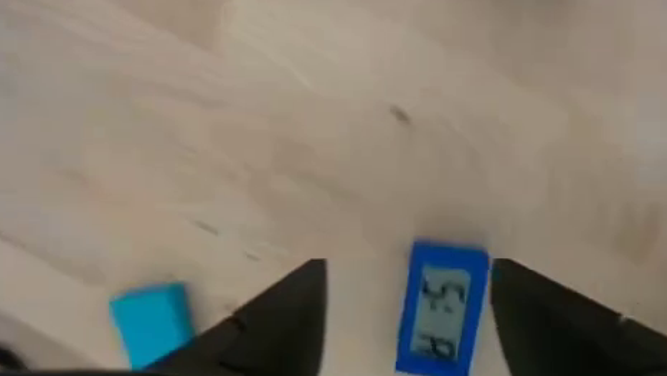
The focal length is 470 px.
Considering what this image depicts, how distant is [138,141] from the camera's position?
23.4 cm

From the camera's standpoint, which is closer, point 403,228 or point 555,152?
point 555,152

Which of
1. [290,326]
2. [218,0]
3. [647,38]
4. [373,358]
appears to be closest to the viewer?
[290,326]

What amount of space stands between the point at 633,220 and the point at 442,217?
0.269 feet

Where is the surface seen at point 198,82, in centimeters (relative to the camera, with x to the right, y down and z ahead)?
(-6.2, -4.9, 22.1)

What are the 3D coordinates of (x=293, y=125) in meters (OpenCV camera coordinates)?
(-0.018, -0.028, 0.215)

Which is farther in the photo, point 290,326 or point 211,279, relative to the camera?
point 211,279

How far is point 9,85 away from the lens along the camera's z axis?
0.794 ft

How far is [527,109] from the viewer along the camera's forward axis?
7.56 inches

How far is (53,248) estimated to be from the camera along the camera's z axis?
258 millimetres

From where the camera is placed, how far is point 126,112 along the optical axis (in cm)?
23.2

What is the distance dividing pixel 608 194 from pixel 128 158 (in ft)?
0.739

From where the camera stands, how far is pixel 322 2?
201 mm

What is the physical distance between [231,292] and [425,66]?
0.146 metres

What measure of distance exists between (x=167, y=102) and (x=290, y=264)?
97 millimetres

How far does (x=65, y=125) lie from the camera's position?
0.789 ft

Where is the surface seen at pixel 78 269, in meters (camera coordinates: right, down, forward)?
(-0.137, 0.044, 0.258)

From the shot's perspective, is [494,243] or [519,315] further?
[494,243]

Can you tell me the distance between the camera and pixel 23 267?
0.265 m

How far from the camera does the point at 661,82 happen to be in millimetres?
179

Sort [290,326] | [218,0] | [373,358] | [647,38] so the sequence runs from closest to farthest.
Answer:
[290,326]
[647,38]
[218,0]
[373,358]

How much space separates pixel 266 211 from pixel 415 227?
0.072 meters

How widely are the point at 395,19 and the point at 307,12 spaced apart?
0.038m
